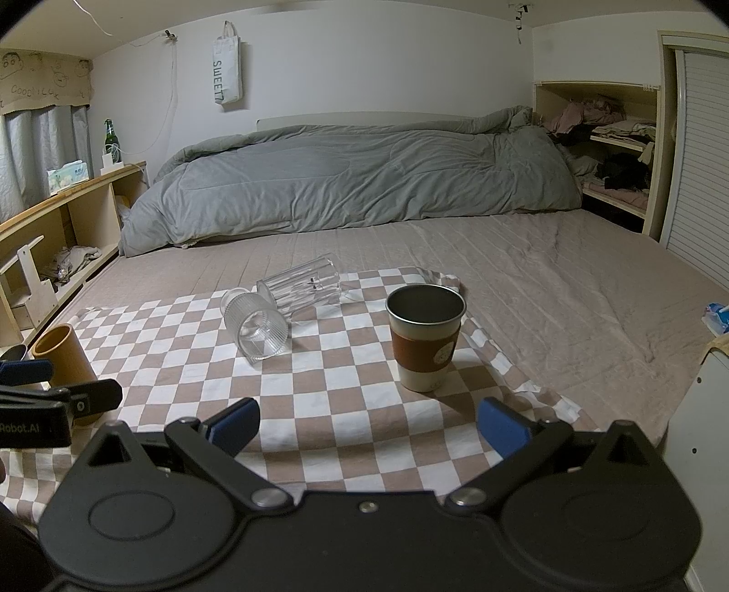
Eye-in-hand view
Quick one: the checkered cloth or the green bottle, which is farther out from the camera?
green bottle
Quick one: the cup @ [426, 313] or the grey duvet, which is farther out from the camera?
grey duvet
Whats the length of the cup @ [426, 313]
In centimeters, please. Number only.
11.7
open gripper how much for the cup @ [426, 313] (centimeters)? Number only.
7.0
